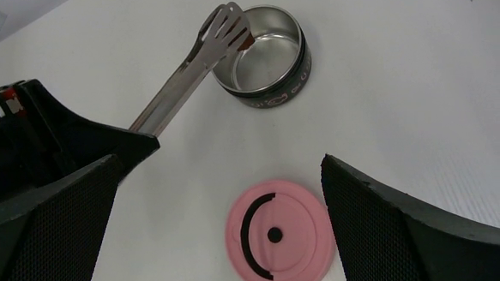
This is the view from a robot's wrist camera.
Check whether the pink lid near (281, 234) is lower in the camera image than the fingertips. Yes.
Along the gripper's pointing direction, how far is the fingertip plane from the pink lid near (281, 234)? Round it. In the pointing direction, the distance still to close between the jaws and the pink lid near (281, 234) is 2in.
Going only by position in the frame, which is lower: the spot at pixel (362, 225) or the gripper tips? The spot at pixel (362, 225) is lower in the frame.
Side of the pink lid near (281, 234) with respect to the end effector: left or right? To bring the tool in line with the pink lid near (281, 234), nudge it right.
